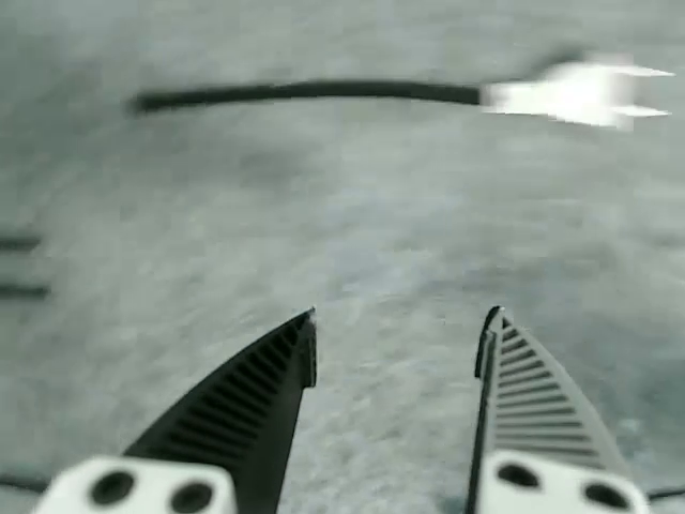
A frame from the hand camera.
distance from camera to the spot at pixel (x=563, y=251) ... 0.186 meters
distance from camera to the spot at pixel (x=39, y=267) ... 0.198 meters
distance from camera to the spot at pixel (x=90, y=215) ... 0.190 meters
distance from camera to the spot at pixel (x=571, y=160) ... 0.175 meters
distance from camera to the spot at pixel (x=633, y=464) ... 0.218 meters
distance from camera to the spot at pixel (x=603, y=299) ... 0.192 meters
